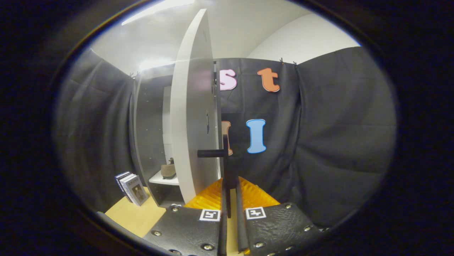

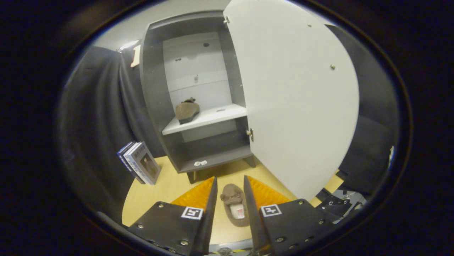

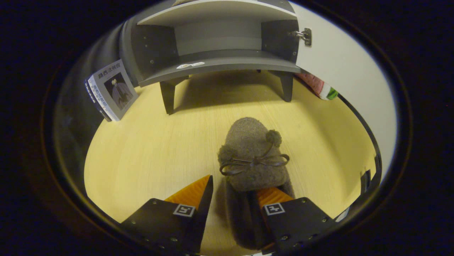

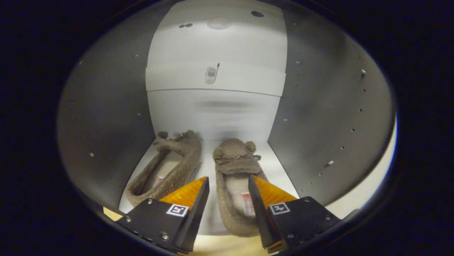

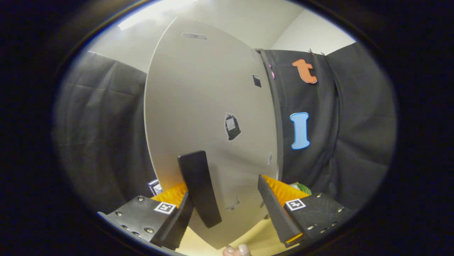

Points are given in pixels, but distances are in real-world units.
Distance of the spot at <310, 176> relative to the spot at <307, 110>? ~610 mm.
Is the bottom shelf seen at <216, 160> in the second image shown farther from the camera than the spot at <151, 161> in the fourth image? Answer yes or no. Yes.
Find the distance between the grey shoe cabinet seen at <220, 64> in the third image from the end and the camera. ~177 mm.
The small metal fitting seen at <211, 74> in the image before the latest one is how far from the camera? ~219 mm.
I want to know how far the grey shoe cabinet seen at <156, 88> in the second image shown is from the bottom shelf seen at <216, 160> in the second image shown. ~427 mm.
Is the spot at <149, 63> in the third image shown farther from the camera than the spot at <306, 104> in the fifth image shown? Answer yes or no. No.
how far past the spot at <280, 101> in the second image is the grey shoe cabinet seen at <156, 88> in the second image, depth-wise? ~122 mm.
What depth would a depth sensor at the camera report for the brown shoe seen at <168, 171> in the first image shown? ~454 mm.
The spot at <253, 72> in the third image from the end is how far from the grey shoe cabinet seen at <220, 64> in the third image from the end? ~300 mm.
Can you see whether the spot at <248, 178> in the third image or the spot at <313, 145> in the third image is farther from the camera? The spot at <313, 145> in the third image.
